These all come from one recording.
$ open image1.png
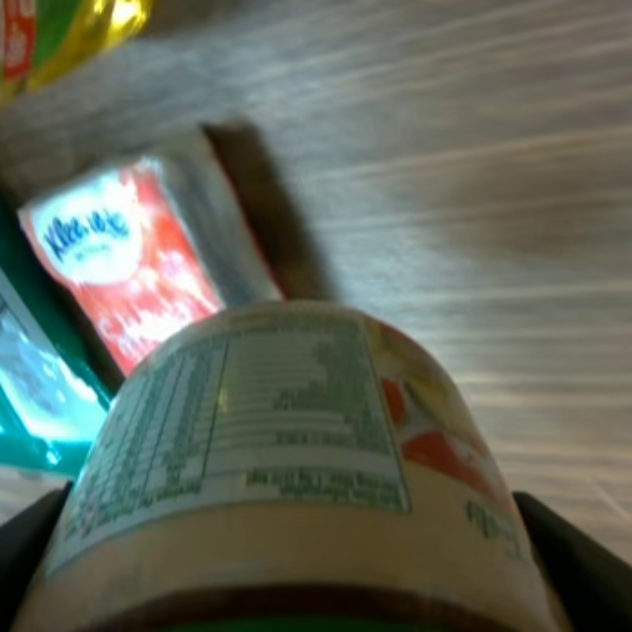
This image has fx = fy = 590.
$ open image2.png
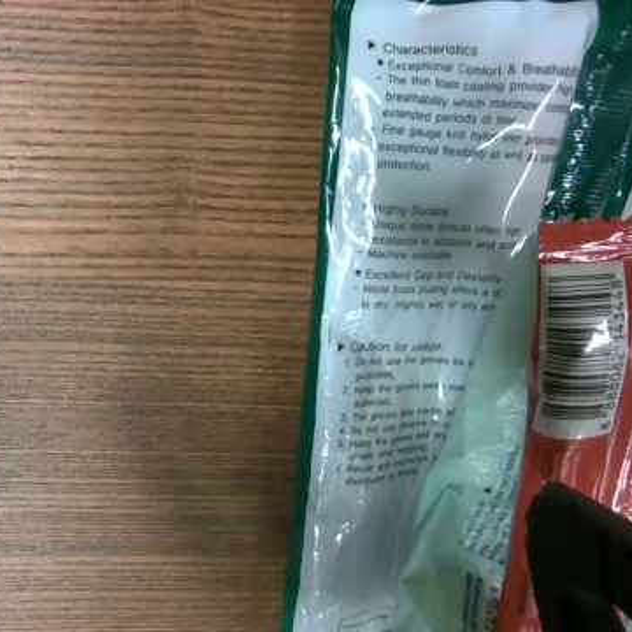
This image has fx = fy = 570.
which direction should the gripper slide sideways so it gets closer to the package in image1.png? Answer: left
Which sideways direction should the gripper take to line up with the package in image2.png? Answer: right
